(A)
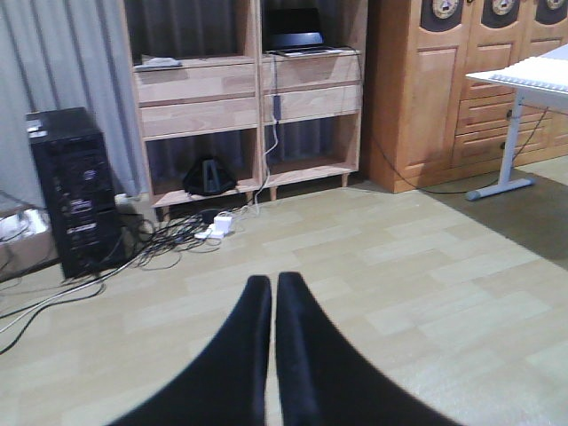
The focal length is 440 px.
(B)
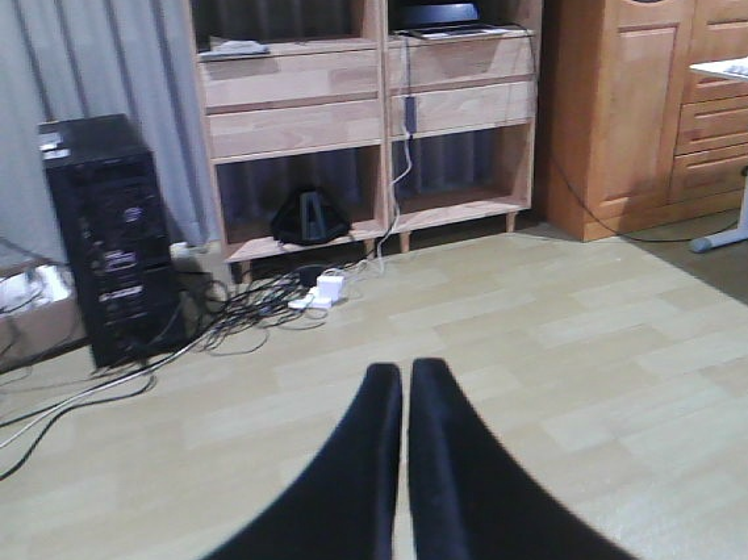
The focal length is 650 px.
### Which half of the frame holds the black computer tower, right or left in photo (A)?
left

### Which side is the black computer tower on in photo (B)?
left

